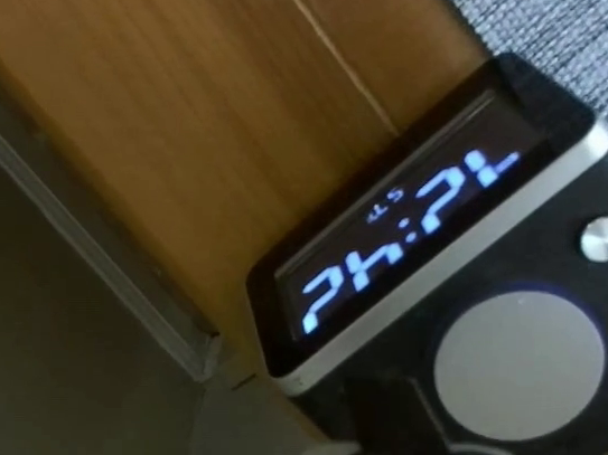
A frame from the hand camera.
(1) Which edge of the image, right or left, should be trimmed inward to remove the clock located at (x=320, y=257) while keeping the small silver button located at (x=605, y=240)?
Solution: Left
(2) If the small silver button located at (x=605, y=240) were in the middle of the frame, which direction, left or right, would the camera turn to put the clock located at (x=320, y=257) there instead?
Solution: Left
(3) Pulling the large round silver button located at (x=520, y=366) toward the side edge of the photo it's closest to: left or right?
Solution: Right
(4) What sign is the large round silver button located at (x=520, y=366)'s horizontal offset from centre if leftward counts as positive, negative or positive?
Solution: Negative
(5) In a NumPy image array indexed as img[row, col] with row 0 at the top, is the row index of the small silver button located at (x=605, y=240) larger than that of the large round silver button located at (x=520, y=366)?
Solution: No
